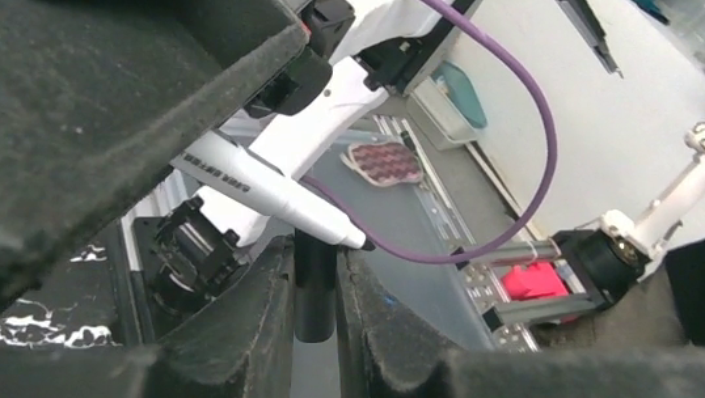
In this picture, how far from the camera is the surface at column 590, row 156?
[1] 2.30 metres [2] 0.86 metres [3] 1.40 metres
1
In this picture, how far from the camera is the surface at column 654, row 174?
[1] 2.12 metres [2] 1.19 metres
1
In this picture, how far from the camera is the surface at column 379, row 1?
[1] 0.33 metres [2] 0.66 metres
1
In this picture, how far from the camera is the surface at column 126, row 227?
[1] 1.40 metres [2] 0.64 metres
2
